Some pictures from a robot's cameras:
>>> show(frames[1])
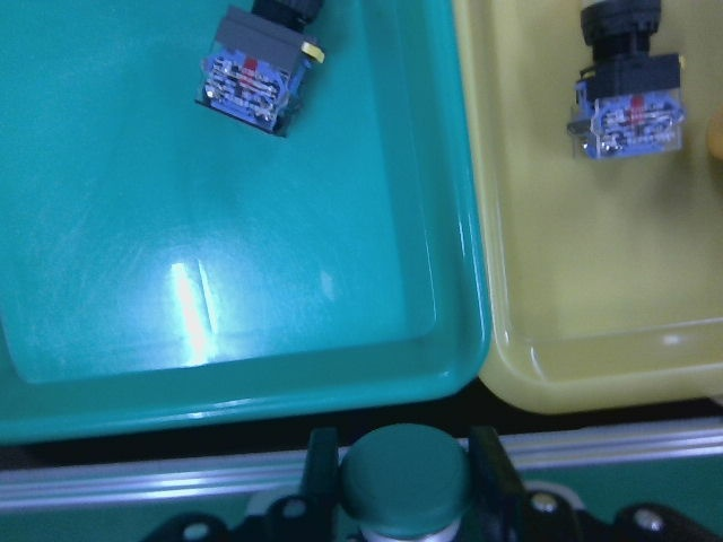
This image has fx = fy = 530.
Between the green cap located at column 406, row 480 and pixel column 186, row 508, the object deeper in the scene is pixel column 186, row 508.
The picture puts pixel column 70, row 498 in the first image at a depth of 0.195 metres.
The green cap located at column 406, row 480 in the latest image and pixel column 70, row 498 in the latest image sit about 0.135 metres from each other.
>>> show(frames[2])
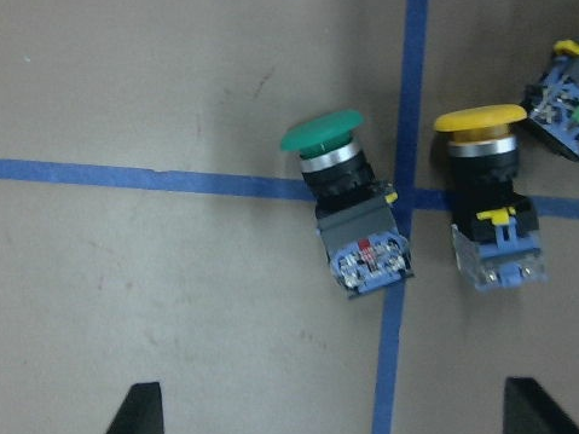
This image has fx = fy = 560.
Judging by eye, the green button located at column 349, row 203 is 0.245 metres from the camera.
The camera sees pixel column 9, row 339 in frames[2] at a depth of 0.287 metres.
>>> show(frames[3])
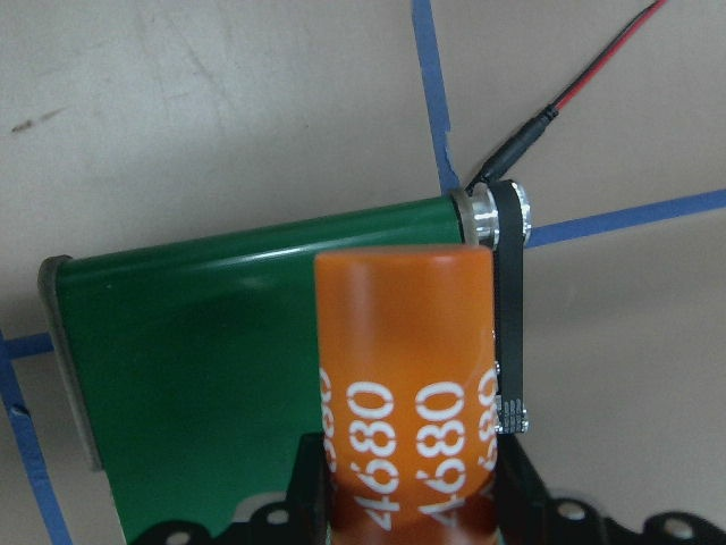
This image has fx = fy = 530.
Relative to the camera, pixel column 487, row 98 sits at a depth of 0.262 metres.
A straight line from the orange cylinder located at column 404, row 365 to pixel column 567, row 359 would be 0.203 metres long.
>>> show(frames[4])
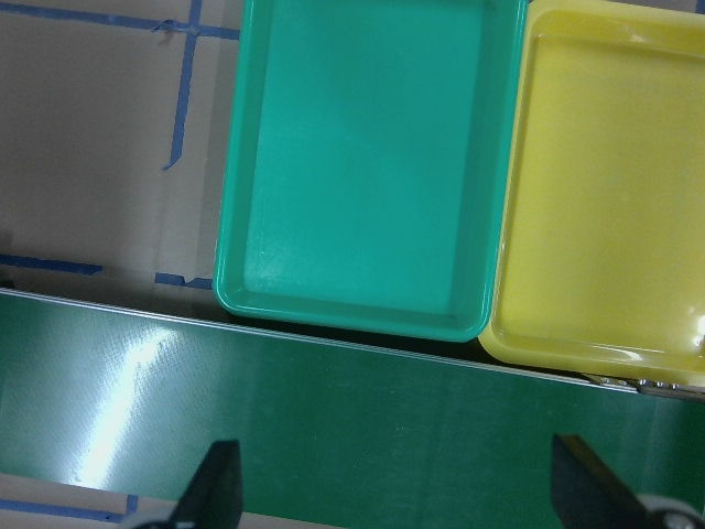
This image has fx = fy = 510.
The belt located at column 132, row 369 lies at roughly 0.421 metres from the camera.
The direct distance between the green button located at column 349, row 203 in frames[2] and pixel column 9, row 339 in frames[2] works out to 0.187 metres.
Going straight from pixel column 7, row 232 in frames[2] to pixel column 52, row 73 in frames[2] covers 0.082 metres.
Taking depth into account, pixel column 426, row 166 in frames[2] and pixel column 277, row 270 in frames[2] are 0.089 metres apart.
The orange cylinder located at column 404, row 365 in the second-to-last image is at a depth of 0.119 metres.
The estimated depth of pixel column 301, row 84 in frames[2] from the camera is 0.262 metres.
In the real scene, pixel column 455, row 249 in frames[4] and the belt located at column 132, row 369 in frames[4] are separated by 0.301 metres, point to point.
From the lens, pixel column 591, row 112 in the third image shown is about 0.268 metres away.
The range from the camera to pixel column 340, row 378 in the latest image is 0.421 metres.
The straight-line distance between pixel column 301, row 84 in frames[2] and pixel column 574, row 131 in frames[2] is 0.121 metres.
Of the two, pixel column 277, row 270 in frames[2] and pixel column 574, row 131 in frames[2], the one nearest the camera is pixel column 574, row 131 in frames[2].
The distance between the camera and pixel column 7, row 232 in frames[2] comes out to 0.276 metres.
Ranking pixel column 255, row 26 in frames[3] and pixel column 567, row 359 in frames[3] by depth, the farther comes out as pixel column 567, row 359 in frames[3].
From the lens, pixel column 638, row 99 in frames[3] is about 0.269 metres away.
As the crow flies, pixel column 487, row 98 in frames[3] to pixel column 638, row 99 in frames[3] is 0.079 metres.
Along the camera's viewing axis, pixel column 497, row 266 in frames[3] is 0.207 metres out.
